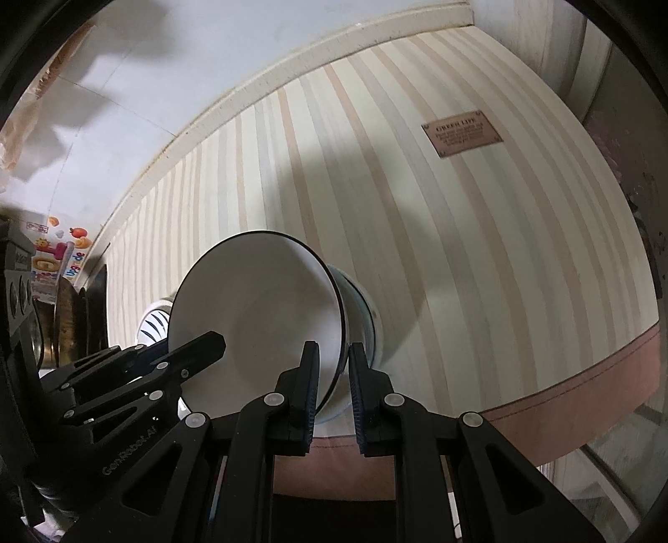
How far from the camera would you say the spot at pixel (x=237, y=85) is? 0.301 m
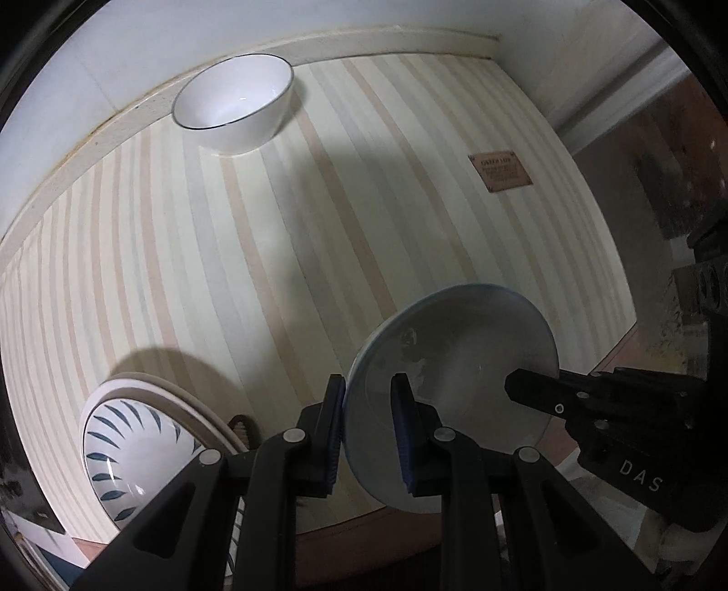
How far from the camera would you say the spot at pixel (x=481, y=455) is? 0.063 m
